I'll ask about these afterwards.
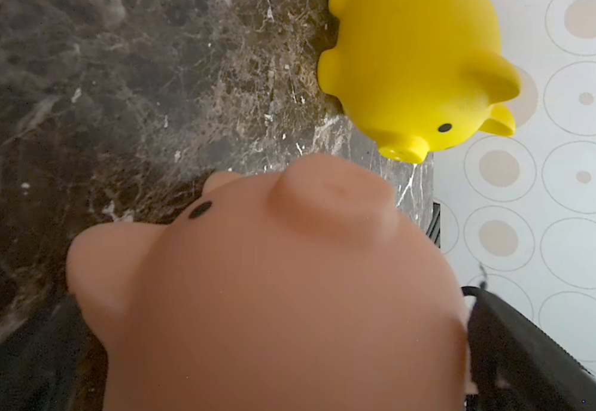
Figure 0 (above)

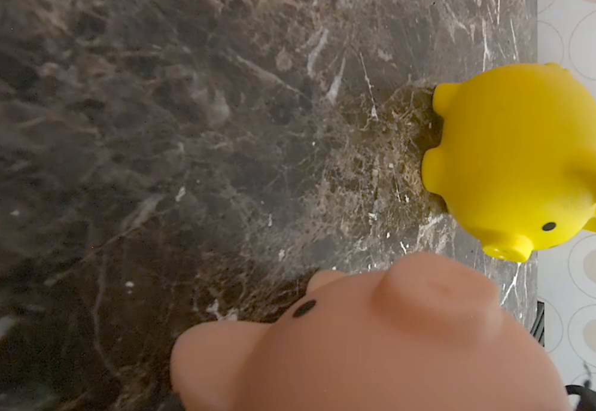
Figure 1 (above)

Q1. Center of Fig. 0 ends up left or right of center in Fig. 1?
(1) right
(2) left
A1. (1) right

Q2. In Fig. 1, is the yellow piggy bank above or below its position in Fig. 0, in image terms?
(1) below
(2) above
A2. (1) below

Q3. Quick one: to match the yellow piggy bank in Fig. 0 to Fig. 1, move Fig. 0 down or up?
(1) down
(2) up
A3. (1) down

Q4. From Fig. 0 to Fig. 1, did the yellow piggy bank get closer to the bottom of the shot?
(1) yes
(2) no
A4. (1) yes

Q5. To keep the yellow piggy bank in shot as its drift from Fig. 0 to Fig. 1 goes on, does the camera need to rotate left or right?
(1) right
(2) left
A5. (1) right

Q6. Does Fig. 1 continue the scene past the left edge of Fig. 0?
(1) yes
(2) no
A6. (1) yes

